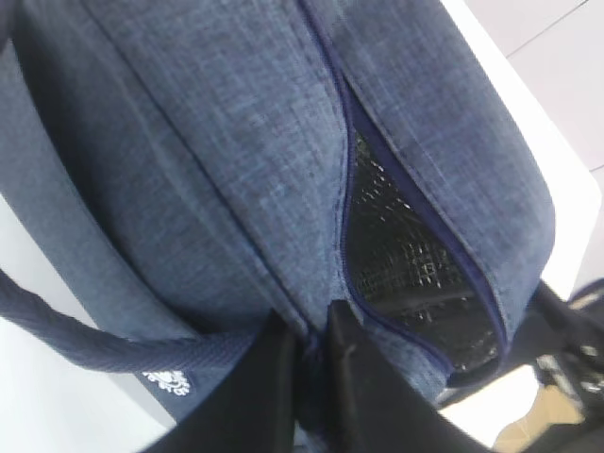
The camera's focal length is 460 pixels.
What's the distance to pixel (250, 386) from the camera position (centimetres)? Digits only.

7.8

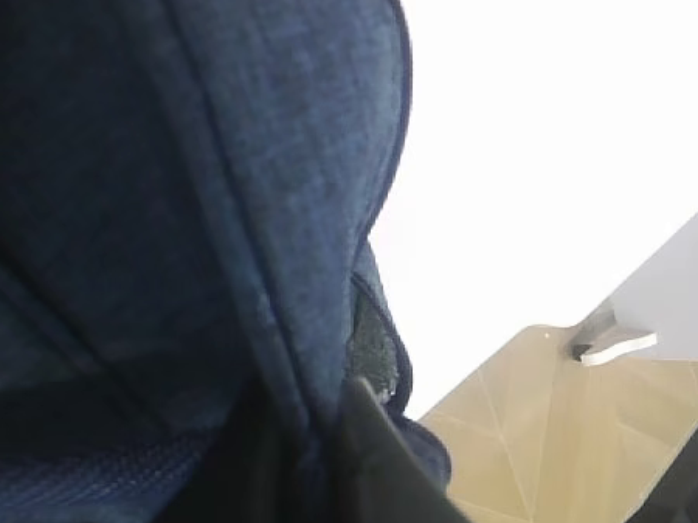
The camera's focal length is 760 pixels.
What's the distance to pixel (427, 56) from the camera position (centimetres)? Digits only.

42.7

